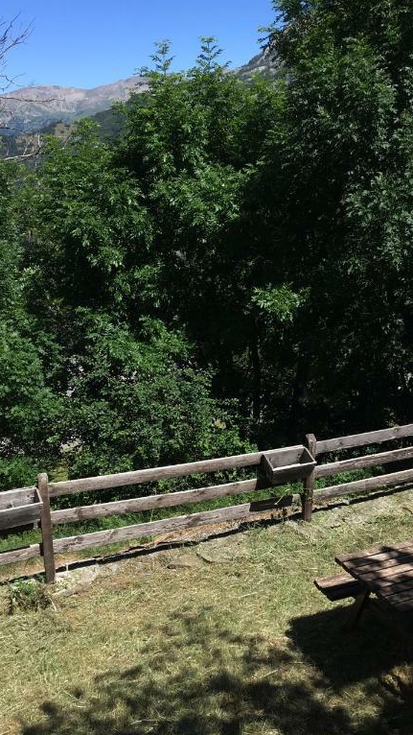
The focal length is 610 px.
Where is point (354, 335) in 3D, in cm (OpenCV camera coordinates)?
(284, -62, 1173)

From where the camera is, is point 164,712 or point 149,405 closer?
point 164,712

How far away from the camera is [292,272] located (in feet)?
38.0

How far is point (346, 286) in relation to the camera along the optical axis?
1054 cm

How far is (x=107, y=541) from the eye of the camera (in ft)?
22.1

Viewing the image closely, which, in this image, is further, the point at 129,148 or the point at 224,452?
the point at 129,148

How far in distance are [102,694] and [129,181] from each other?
353 inches

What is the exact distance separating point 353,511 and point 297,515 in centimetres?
83

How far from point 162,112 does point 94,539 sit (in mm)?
8758

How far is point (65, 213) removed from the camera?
11854mm

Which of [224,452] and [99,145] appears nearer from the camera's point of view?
[224,452]

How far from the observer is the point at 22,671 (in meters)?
5.33

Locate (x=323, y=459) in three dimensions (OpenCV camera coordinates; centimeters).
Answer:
(245, 192, 1281)

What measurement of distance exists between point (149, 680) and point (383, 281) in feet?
25.0

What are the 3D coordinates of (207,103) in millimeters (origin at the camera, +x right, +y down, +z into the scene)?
(21, -5592, 12893)

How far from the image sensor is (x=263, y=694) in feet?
15.9

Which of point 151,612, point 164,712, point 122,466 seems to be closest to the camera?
point 164,712

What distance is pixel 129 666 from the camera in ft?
17.4

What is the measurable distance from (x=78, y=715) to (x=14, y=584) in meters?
2.05

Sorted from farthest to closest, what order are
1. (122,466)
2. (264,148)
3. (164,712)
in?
(264,148) → (122,466) → (164,712)

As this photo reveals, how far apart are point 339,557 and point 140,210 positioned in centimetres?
811

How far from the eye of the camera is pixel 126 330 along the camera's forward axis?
36.8 ft

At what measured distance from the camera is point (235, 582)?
6557mm
